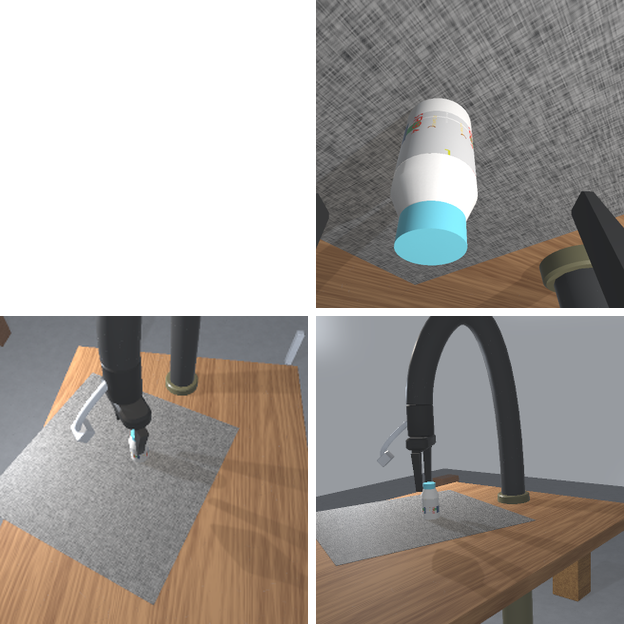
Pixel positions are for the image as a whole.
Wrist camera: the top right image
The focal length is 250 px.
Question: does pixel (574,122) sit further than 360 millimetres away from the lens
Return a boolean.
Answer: False

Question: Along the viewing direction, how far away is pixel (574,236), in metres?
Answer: It's roughly 0.273 metres from the lens.

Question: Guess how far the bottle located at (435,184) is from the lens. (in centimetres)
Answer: 10.6 centimetres, roughly.

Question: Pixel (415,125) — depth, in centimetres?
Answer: About 13.8 centimetres.

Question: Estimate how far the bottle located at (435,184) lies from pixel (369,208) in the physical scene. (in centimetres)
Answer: Around 14.3 centimetres, point to point.

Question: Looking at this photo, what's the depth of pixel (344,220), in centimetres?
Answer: The depth is 23.3 centimetres.

